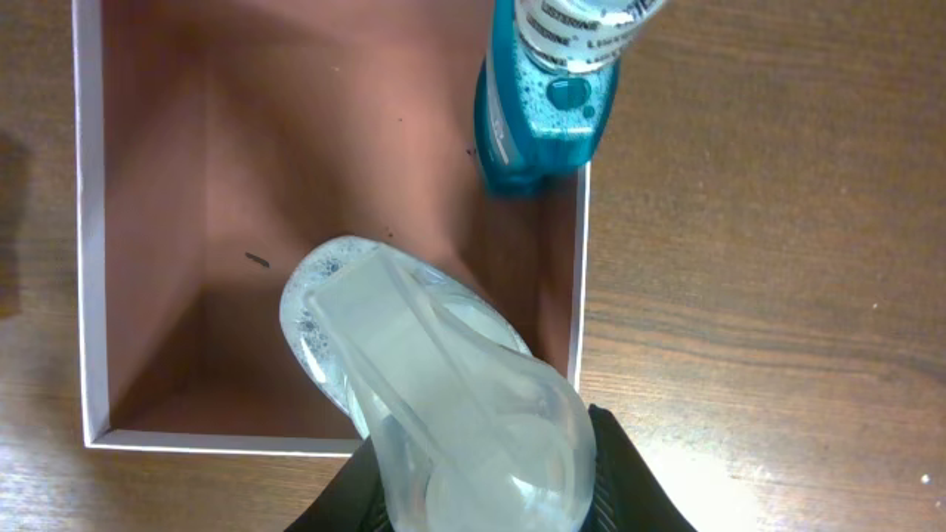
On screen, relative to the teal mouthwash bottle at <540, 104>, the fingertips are lower.
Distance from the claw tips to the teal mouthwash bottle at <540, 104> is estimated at 3.8 inches.
